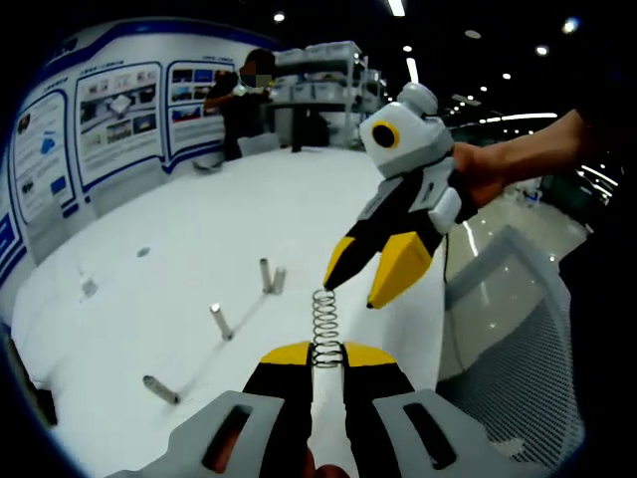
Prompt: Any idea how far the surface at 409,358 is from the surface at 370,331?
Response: 0.065 m

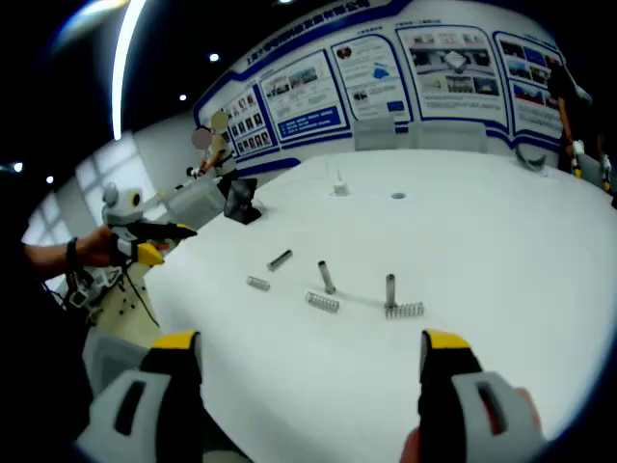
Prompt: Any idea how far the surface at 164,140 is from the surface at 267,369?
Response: 4.898 m

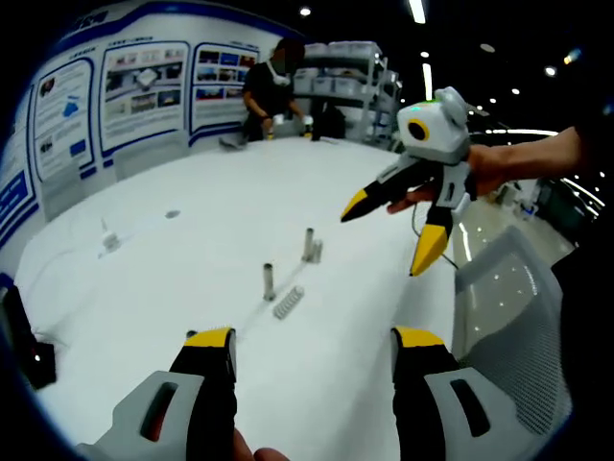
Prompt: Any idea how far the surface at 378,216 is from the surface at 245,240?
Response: 0.322 m

